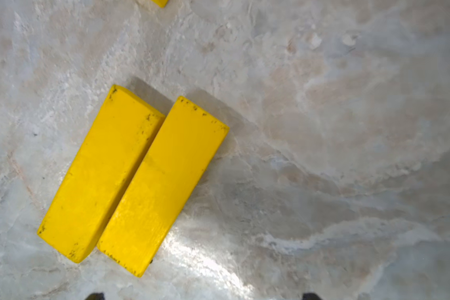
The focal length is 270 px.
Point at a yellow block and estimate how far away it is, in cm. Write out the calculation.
Pixel: (125, 124)
Opposite edges: (57, 250), (140, 99)
Span in the image = √((140 - 57)² + (250 - 99)²) = 172 px
Physical span ≈ 9.0 cm
Distance = focal length × physical span / span in the image = 270 × 9.0 / 172 = 14.1 cm
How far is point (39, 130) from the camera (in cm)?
15.9
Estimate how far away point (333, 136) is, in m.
0.138
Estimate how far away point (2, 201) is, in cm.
16.6
